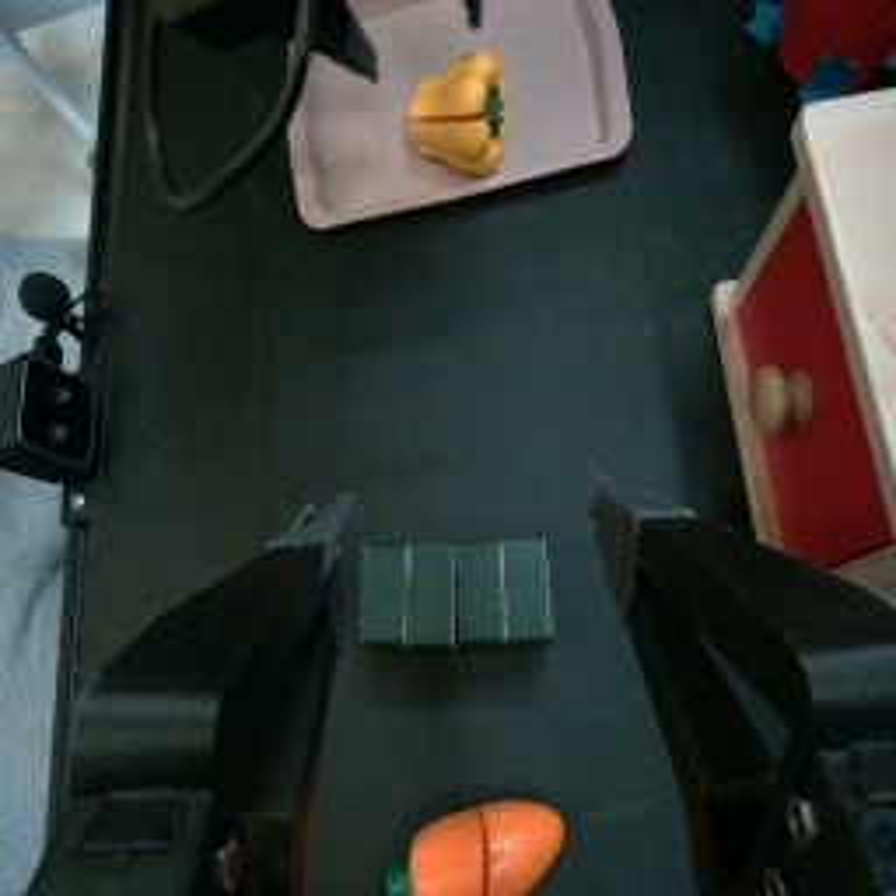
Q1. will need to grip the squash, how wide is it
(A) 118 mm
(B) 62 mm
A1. (B) 62 mm

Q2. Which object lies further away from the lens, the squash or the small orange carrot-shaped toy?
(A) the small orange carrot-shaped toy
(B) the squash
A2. (B) the squash

